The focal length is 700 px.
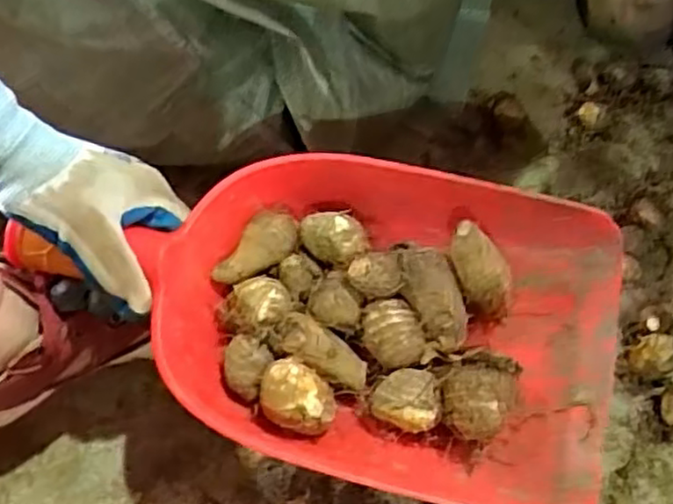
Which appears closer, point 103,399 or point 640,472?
point 640,472

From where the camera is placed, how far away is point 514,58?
57.9 cm

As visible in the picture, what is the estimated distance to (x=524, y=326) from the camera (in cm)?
39.5

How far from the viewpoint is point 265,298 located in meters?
0.39

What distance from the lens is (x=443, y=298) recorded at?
0.38 metres

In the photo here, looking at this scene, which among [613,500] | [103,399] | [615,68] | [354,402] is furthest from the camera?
[615,68]

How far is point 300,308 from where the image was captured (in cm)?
39.0

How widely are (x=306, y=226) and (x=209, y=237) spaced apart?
0.06 meters

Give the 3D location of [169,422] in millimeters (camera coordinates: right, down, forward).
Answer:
(-114, 117, 476)

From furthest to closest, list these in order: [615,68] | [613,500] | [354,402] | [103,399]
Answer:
[615,68]
[103,399]
[613,500]
[354,402]

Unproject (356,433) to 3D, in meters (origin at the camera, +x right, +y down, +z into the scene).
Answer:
(0.011, 0.099, 0.378)

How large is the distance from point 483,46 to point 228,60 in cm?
21.5

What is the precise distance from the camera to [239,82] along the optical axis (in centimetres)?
51.2

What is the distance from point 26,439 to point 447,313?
0.31m

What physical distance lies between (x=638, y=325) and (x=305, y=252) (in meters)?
0.24

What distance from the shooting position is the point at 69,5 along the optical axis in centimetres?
43.7

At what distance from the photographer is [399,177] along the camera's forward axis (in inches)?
15.89

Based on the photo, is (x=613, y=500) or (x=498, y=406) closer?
(x=498, y=406)

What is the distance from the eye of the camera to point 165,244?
0.39m

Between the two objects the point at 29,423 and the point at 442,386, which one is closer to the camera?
the point at 442,386

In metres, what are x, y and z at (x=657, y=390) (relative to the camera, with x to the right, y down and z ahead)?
(0.212, 0.092, 0.461)

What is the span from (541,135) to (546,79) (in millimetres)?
62

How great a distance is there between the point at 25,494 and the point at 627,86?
0.53 meters
